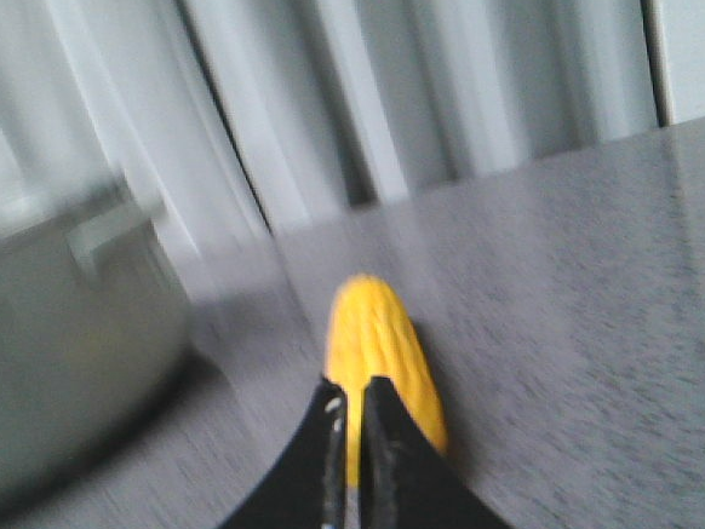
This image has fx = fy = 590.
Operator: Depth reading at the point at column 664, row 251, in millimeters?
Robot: 367 mm
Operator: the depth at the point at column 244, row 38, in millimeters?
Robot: 637 mm
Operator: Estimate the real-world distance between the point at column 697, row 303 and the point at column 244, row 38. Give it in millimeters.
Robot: 514 mm
